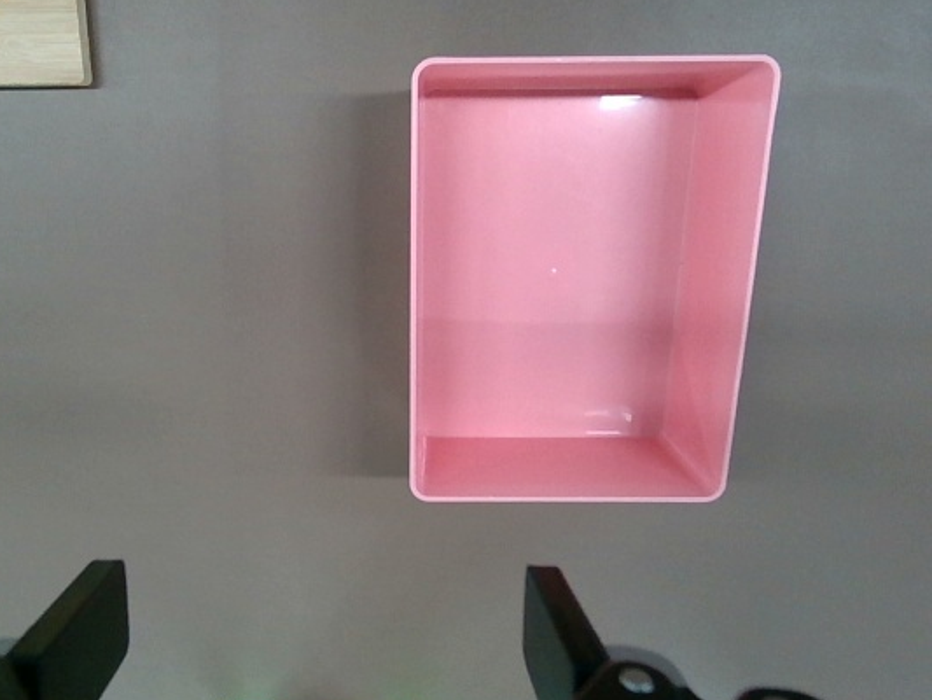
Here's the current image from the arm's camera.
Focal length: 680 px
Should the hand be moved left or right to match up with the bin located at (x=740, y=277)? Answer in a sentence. Pretty sure it's right.
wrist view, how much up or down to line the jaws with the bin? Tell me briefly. Roughly 61 mm up.
